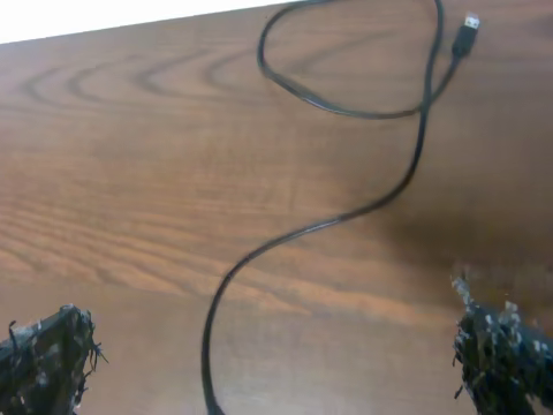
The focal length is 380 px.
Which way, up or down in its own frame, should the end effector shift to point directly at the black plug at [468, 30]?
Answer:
Move up.
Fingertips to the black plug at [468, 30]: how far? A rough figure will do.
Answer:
That's about 36 cm.
